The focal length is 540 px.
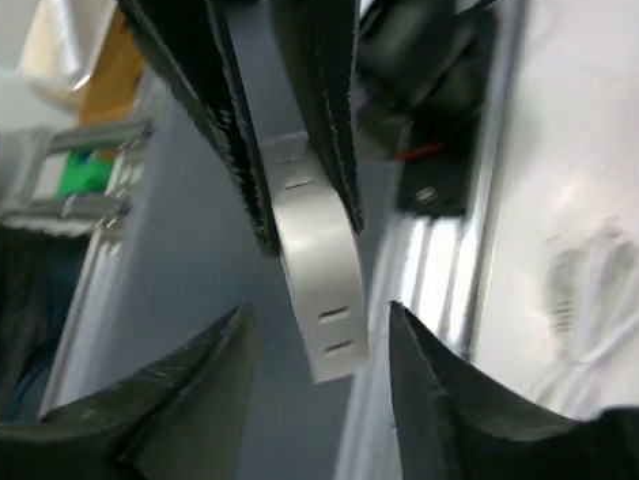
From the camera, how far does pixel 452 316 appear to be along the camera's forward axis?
0.424 meters

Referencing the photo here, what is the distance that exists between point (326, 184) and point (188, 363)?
0.055 metres

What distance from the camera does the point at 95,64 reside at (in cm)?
113.8

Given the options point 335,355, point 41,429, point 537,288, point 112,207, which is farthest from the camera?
point 112,207

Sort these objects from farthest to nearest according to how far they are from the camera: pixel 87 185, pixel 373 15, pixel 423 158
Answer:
pixel 87 185 > pixel 423 158 > pixel 373 15

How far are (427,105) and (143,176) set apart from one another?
0.477 m

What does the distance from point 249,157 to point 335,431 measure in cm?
38.2

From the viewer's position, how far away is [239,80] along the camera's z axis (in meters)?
0.115

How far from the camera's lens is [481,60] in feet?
1.542

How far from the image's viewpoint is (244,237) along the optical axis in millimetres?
604

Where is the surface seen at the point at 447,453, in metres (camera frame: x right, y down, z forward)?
(0.017, 0.028, 0.068)

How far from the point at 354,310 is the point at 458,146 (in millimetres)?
357

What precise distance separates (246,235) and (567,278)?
0.348 m

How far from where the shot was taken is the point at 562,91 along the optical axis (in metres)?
0.427

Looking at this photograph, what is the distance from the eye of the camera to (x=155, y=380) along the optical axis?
0.091 m

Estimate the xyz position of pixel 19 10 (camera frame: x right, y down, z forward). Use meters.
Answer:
(-0.667, -0.511, 1.215)

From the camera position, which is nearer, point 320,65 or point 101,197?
point 320,65

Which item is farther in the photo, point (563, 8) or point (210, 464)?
point (563, 8)

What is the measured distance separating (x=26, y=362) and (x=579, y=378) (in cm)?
93.9

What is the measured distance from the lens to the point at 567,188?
0.401 metres

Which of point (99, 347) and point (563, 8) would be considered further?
point (99, 347)

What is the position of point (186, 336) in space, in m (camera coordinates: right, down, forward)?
(-0.150, 0.109, 0.610)

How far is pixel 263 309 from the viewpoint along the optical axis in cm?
55.1
